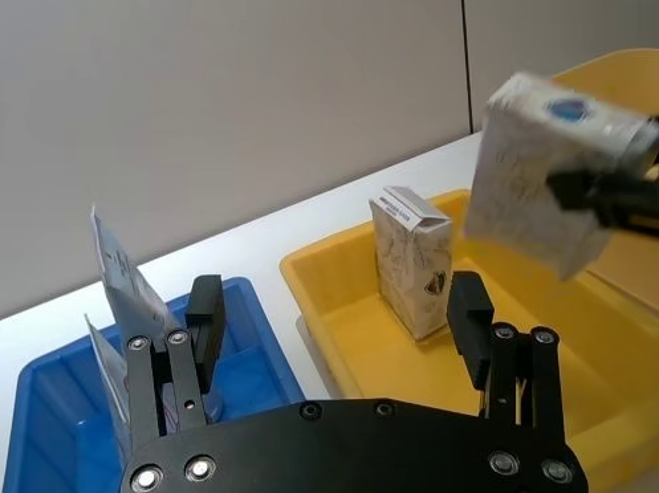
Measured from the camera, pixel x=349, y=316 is 45.6 cm away.
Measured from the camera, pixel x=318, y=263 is 43.5 cm away.
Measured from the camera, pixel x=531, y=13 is 67.3 cm away.
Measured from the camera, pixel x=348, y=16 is 55.9 cm away.
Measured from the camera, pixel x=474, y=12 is 63.4 cm away.
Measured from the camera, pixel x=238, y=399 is 40.4 cm away.
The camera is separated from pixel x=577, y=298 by 36.2 cm.
